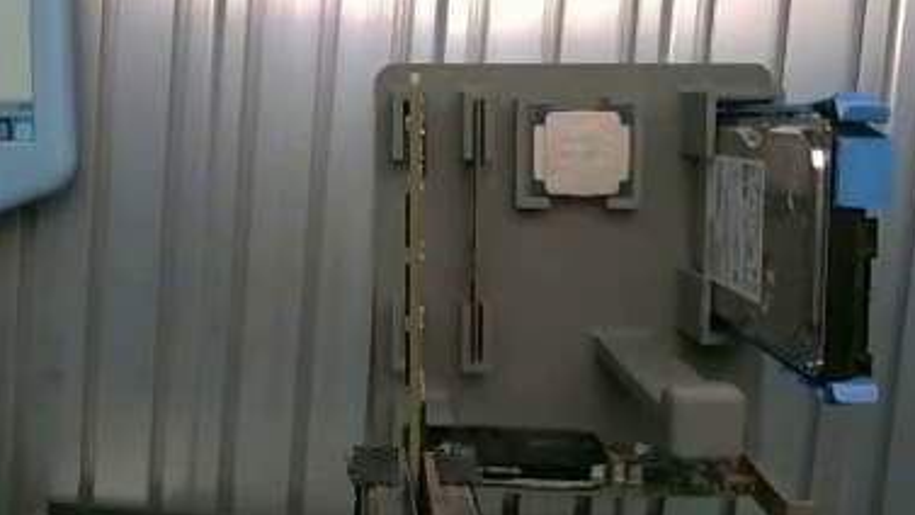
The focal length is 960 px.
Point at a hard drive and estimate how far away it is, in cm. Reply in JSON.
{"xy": [792, 183], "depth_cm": 38.1}
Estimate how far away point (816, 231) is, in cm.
36.3
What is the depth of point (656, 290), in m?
0.510
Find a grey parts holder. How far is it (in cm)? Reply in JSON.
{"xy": [566, 302], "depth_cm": 51.2}
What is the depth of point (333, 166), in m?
0.521
